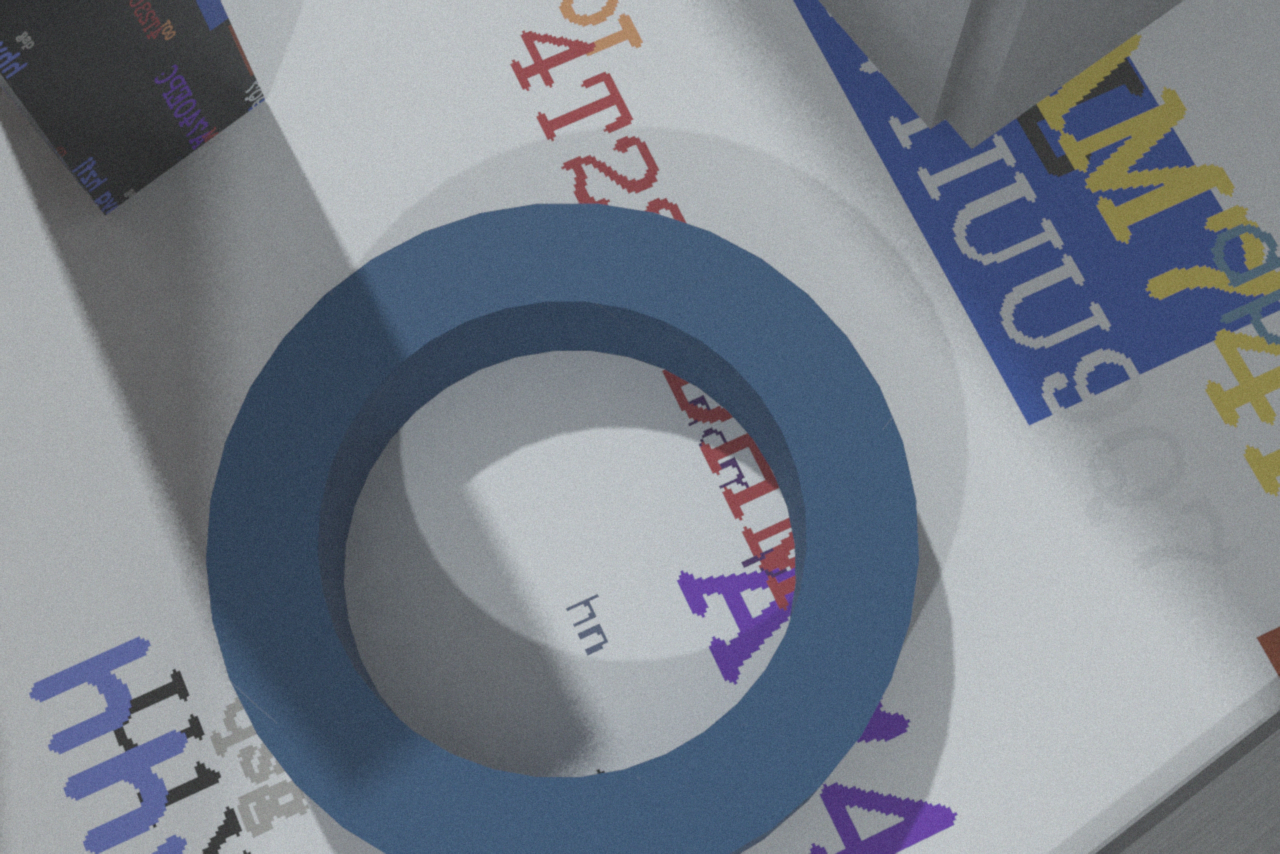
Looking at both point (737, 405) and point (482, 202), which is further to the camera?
point (482, 202)

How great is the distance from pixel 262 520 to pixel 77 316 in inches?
2.51

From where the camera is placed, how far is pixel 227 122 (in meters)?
0.322

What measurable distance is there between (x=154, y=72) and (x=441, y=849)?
0.443 feet

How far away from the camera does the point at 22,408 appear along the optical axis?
0.309 m

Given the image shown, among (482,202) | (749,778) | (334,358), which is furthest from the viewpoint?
(482,202)

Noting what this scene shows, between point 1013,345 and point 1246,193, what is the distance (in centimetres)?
5.2

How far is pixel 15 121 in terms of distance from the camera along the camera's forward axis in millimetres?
325

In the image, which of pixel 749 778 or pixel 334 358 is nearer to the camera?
pixel 749 778

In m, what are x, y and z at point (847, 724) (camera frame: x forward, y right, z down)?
(0.267, 0.031, 0.045)

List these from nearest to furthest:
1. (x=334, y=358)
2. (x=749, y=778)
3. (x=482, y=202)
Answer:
(x=749, y=778)
(x=334, y=358)
(x=482, y=202)

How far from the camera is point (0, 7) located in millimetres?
257

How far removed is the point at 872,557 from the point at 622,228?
0.067 meters

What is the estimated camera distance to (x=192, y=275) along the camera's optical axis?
31.6 centimetres

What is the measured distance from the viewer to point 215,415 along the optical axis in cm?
30.8

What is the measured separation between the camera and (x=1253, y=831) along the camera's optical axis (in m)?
0.274

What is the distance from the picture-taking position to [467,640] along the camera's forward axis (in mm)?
296

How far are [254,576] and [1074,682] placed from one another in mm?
133

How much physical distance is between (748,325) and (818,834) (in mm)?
83

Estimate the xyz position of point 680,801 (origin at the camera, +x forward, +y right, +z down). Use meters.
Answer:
(0.264, 0.006, 0.056)

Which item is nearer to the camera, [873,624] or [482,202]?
[873,624]

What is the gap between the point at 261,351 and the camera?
0.312 m

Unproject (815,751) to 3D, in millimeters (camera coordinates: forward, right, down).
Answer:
(266, 26, 48)
